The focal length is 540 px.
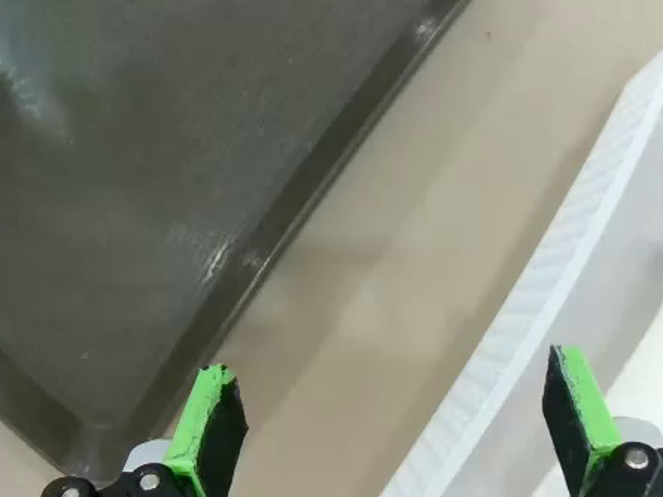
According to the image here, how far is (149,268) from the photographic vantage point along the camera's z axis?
242 millimetres

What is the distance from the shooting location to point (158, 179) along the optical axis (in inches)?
9.66

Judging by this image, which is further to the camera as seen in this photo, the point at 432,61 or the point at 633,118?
the point at 432,61

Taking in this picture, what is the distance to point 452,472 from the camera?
0.567 ft

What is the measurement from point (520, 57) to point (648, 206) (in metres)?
0.108

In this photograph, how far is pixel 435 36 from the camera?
0.252 metres

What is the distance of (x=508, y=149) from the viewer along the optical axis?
0.257 meters

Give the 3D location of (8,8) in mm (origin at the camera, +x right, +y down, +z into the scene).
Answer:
(-190, -136, 250)

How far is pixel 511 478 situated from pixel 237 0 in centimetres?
28.0

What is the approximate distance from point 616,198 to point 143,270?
205 mm

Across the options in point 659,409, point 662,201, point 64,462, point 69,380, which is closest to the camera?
point 659,409

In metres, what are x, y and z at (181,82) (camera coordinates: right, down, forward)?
(-0.075, -0.081, 0.250)

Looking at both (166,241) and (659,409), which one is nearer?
(659,409)

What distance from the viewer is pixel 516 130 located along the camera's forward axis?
258 mm

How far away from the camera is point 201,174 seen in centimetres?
24.6

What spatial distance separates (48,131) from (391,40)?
180mm

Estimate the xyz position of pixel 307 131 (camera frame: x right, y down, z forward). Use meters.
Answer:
(-0.012, -0.055, 0.250)

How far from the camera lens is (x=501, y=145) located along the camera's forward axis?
10.13 inches

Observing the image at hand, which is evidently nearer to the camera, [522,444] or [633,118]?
[633,118]

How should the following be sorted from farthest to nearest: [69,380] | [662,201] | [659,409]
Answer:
[662,201]
[69,380]
[659,409]

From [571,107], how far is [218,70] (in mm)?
184

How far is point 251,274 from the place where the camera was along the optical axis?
243 mm

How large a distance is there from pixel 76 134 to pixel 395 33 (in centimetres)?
16.8
